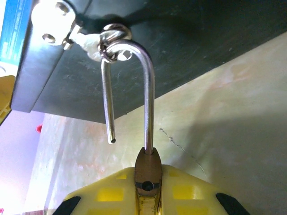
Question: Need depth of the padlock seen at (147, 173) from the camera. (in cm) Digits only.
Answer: 8.0

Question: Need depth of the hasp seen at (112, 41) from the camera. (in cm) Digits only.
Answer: 7.0

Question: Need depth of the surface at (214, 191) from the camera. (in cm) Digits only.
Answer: 6.5

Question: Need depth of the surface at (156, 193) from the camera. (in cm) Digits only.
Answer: 7.6

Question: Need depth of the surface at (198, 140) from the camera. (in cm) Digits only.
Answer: 9.5

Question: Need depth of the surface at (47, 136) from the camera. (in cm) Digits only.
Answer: 44.0

